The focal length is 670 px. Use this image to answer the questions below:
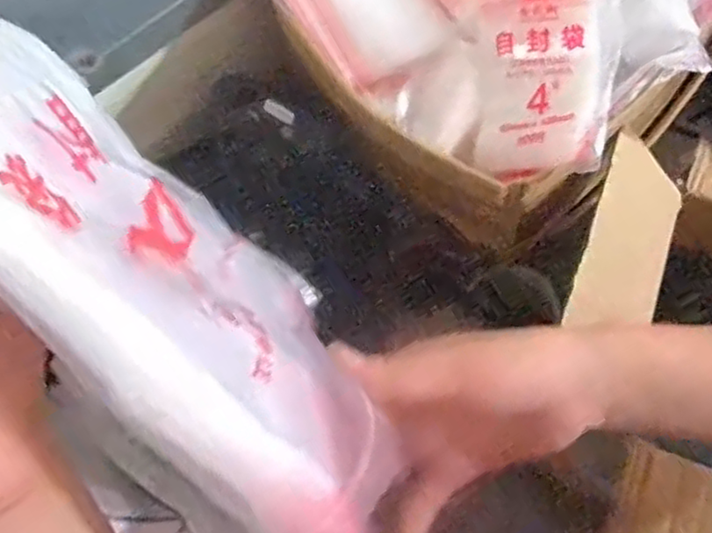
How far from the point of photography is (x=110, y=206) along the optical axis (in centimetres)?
20.5

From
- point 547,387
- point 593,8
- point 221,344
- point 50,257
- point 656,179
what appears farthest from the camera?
point 656,179

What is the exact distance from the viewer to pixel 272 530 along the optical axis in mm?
218

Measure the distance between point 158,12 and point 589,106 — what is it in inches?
12.50

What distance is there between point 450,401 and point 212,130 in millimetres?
301

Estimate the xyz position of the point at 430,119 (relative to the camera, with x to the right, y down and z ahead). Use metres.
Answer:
(0.057, -0.110, 0.496)

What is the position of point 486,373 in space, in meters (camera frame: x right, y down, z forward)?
(0.062, 0.050, 0.310)

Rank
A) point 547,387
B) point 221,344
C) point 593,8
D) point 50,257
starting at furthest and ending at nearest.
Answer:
point 593,8 > point 547,387 > point 221,344 > point 50,257

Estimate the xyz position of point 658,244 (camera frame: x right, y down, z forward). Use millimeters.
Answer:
(238, -17, 494)

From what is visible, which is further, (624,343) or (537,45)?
(537,45)

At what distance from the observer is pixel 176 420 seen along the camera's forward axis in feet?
0.63

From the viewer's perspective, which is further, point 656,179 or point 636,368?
point 656,179

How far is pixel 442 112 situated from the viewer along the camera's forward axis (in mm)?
493

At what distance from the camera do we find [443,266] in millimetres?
525

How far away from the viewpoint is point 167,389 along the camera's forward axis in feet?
0.62

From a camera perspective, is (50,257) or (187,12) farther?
(187,12)

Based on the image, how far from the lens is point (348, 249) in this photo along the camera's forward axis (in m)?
0.53

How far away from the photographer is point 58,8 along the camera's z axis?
0.47m

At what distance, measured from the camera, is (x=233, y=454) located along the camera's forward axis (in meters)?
0.20

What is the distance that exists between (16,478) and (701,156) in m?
0.54

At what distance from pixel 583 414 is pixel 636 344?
0.05 meters

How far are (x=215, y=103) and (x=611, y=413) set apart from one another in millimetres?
356

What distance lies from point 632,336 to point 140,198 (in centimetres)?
23.8
